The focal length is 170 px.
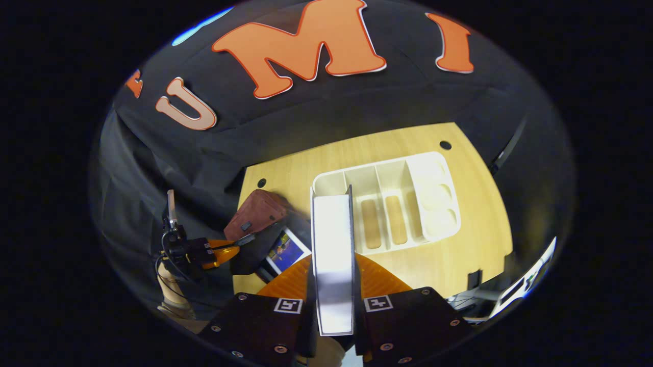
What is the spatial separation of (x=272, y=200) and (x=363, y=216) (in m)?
0.302

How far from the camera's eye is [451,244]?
0.372 meters

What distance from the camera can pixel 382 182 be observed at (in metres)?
0.456

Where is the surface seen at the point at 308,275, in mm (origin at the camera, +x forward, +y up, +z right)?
(104, -73, -13)

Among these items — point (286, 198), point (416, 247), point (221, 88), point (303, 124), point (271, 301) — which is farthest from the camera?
point (286, 198)

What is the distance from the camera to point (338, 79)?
342 millimetres

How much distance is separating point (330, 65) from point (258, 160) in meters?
0.575

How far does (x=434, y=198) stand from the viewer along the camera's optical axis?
0.329 metres

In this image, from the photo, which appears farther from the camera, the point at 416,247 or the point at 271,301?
the point at 416,247

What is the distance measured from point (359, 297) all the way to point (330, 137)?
625 millimetres

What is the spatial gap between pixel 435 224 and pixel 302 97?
0.508 metres

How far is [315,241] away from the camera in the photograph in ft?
0.392

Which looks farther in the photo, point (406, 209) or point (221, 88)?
point (406, 209)

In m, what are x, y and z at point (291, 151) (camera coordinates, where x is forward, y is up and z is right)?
(0.688, 0.181, -0.155)

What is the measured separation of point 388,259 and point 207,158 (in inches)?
31.89

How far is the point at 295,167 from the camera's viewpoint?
71.5 cm

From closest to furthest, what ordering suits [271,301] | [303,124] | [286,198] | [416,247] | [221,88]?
[271,301] → [221,88] → [416,247] → [303,124] → [286,198]

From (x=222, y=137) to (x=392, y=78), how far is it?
616mm

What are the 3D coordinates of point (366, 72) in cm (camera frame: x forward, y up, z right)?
(31.5, 33.7, 10.1)

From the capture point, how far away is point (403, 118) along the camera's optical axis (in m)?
0.516

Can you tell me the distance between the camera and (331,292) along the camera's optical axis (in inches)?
4.08

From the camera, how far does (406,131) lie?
621mm
